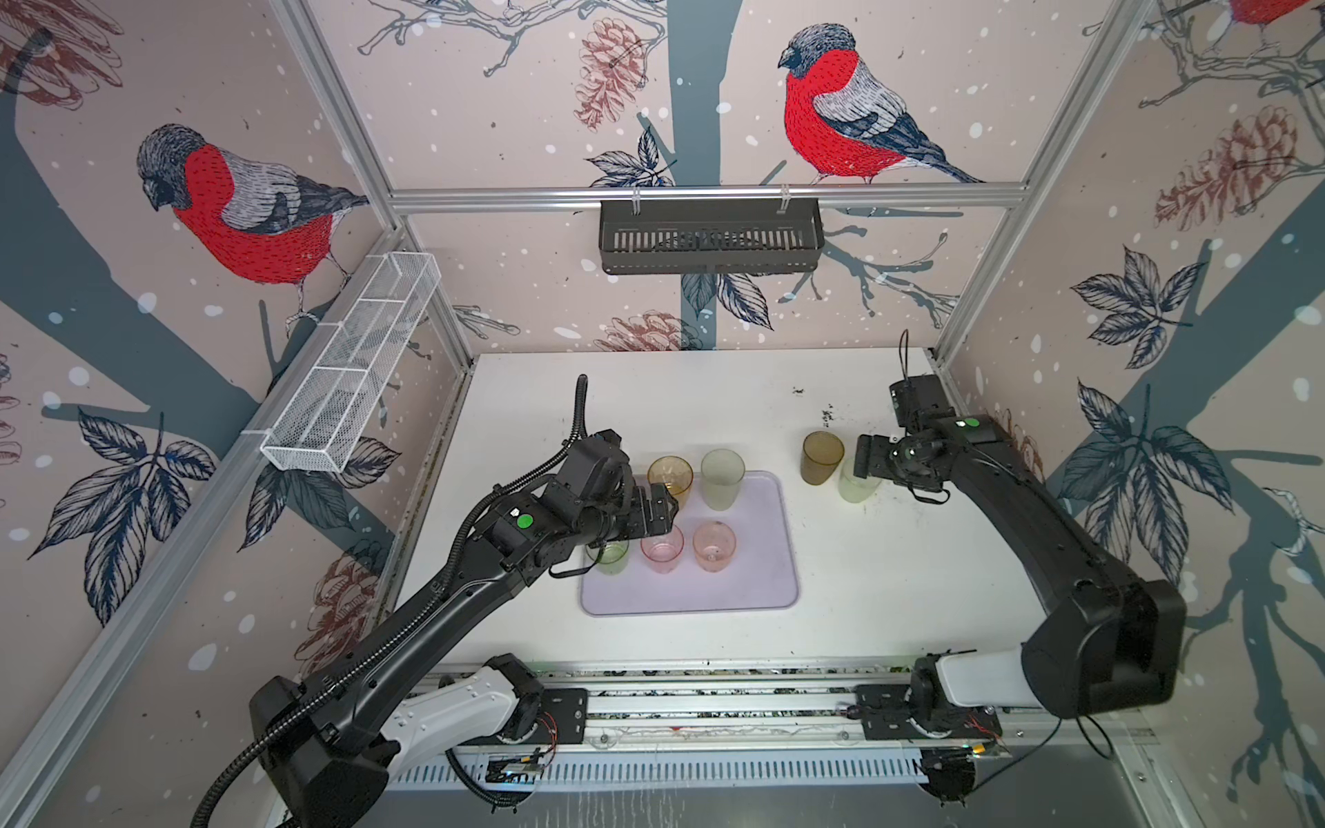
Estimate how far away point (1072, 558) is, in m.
0.45
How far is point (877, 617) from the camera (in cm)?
83.6
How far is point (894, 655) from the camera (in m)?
0.80
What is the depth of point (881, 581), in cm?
87.7
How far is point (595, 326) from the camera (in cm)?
121.2
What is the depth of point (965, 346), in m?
1.19
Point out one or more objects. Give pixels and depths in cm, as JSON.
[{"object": "tall pale green textured glass", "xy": [720, 481], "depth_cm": 93.5}]
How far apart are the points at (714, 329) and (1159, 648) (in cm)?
94.0
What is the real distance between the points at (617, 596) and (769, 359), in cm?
65.4
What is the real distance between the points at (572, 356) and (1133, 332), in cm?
105.8
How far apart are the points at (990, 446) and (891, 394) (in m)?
0.16
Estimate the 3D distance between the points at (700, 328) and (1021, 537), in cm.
80.7
